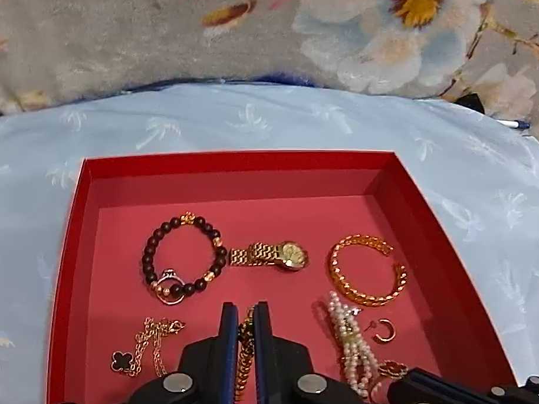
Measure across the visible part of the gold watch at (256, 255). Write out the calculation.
Real size: about 5.4 cm
Edges: (229, 255), (307, 255)
Size in the image = 307 - 229 = 78 px
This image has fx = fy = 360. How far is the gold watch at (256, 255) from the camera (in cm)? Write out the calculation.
Depth = focal length * real size / size in the image = 360 * 5.4 / 78 = 24.9 cm
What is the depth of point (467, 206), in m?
0.31
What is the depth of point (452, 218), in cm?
29.6
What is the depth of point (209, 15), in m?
0.32
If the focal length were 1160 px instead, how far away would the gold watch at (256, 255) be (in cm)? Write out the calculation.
Depth = focal length * real size / size in the image = 1160 * 5.4 / 78 = 80.3 cm
